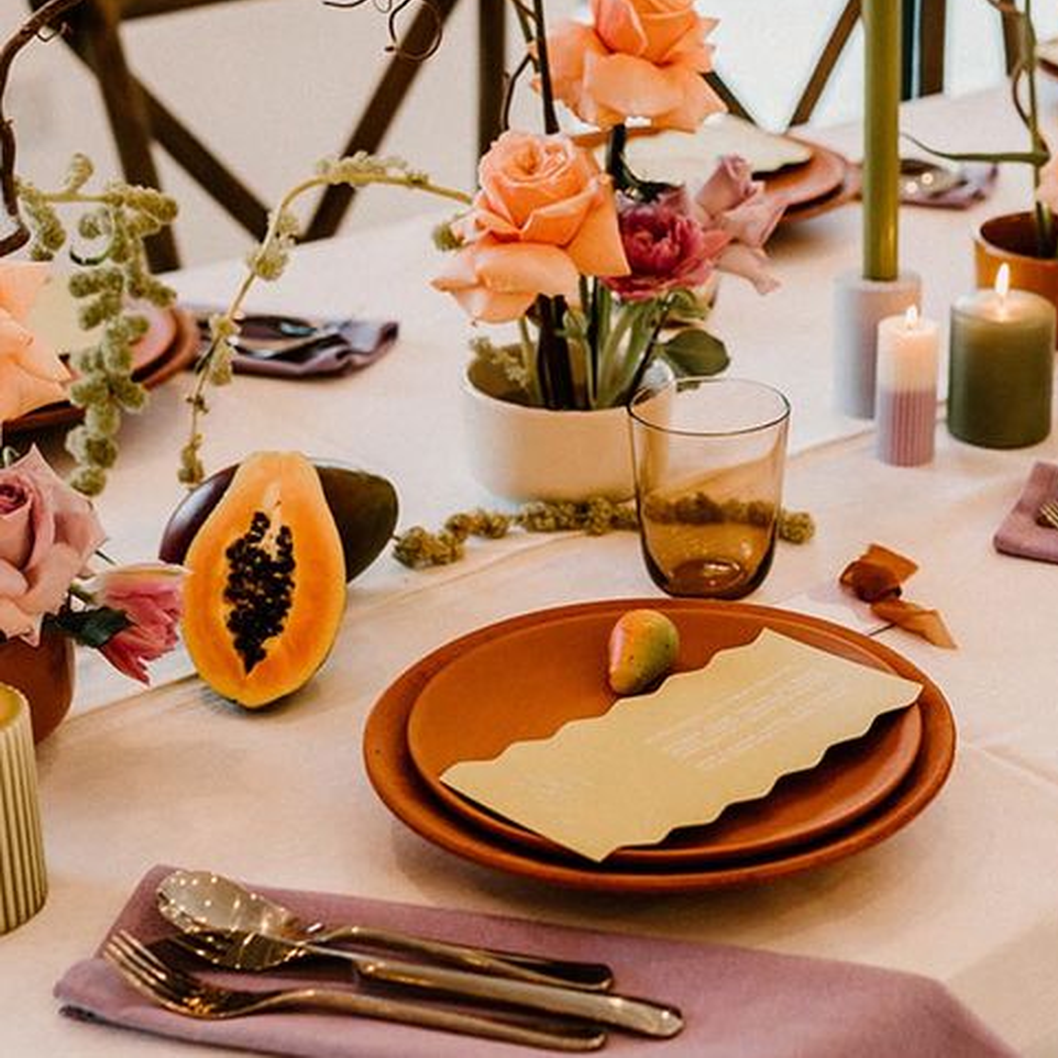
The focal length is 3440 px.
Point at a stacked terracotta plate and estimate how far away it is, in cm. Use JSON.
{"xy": [575, 689], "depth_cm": 168.6}
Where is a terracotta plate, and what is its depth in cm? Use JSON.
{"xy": [614, 876], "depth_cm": 151.0}
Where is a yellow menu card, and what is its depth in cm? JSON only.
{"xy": [682, 744], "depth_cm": 162.0}
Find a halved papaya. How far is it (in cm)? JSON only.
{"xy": [265, 581], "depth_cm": 170.1}
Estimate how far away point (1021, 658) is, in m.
1.769
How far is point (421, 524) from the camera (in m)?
1.906
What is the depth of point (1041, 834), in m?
1.602
